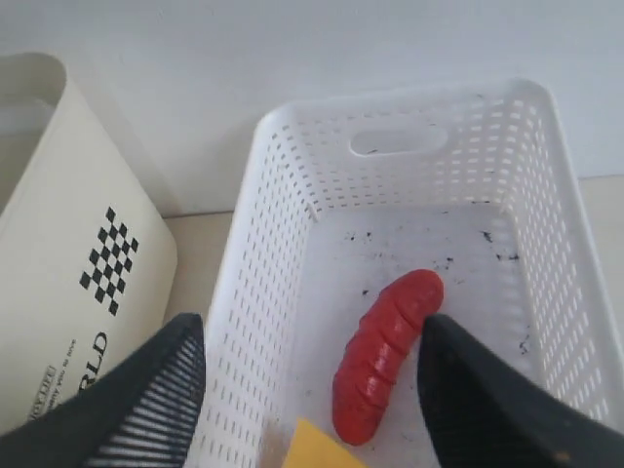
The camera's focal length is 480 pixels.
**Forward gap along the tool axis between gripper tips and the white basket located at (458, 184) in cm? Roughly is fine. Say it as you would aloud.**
eighteen centimetres

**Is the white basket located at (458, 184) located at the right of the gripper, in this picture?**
yes

